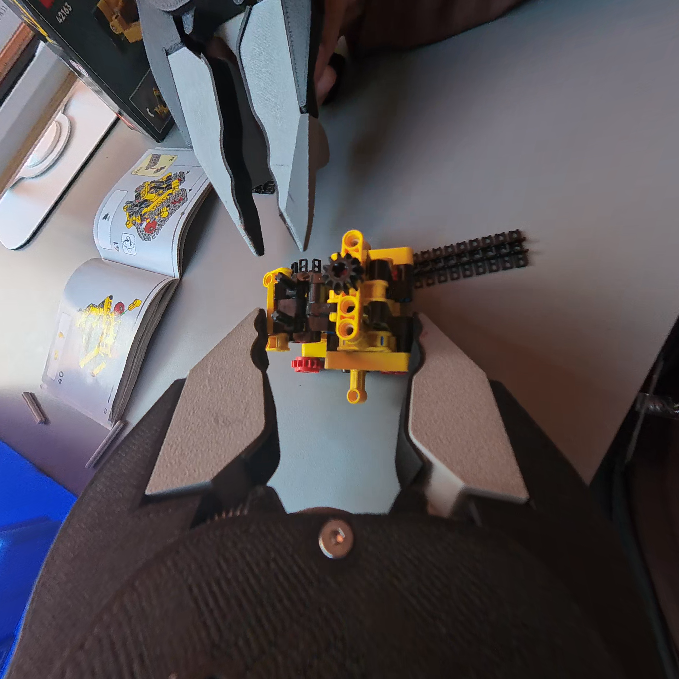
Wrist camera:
Input: What's the distance to the spot at pixel (383,498) from the camera position? Give it in mm. Number only.
Output: 143
Input: Please report the distance between the lens and the spot at pixel (10,410). Give it in mm. Number only.
Output: 248
Input: Is the separation between the spot at pixel (591,109) and the camera under 100mm? (Y/N)
Output: N.
Input: Camera distance of the spot at pixel (320,178)? Give it in mm. Number only.
Output: 204
Input: Report the depth value at the spot at pixel (347,580). Give it in mm. Number only.
Output: 45
Input: The spot at pixel (98,302) and the spot at pixel (618,349): which is further from the camera?
Output: spot at pixel (98,302)
Input: How far is the spot at pixel (320,178) located from the spot at pixel (591,109)? Give it in mm. Number only.
Output: 160
